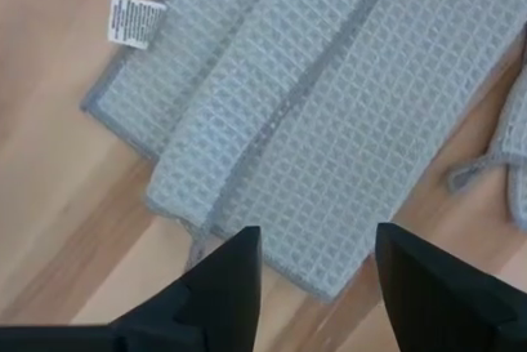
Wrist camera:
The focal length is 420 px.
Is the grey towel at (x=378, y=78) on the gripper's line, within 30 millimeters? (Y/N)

N

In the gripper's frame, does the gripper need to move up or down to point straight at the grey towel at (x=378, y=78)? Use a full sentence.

In gripper coordinates, pointing straight at the grey towel at (x=378, y=78) requires the gripper to move up.

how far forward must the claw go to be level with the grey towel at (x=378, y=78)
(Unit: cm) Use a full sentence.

The approach depth from the fingertips to the grey towel at (x=378, y=78) is about 13.5 centimeters.

